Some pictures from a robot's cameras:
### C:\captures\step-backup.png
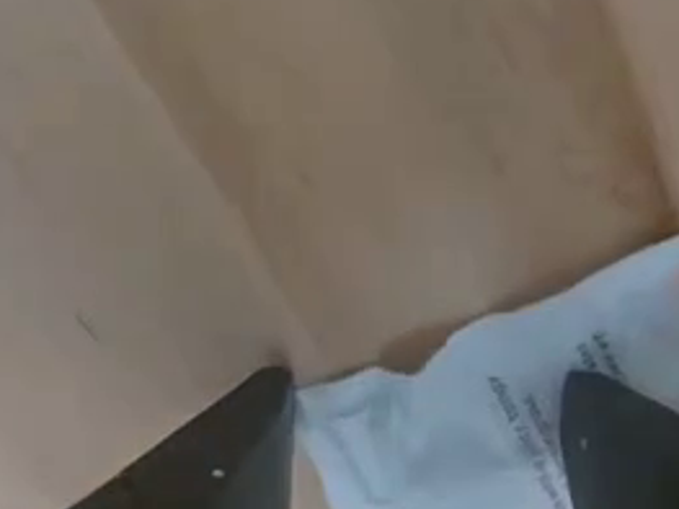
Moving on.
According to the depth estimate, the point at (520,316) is 10.2 cm from the camera.
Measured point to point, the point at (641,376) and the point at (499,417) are 1.9 cm apart.
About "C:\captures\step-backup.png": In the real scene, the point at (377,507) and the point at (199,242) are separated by 4.8 cm, point to point.
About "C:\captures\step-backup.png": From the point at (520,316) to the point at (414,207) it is 2.0 cm.
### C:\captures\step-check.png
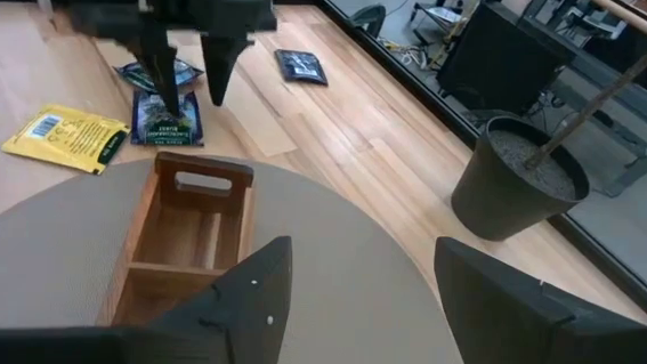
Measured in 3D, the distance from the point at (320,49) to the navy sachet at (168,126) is 29.9 cm.
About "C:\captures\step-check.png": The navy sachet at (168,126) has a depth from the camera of 37.0 cm.
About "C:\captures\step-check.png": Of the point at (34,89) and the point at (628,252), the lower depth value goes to the point at (34,89).
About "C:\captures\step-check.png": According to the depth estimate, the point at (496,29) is 217.2 cm from the camera.
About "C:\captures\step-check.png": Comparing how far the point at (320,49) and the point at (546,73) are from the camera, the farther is the point at (546,73).
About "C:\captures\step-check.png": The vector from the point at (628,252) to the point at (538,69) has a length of 112.2 cm.
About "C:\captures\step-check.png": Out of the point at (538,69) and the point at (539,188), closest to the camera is the point at (539,188).
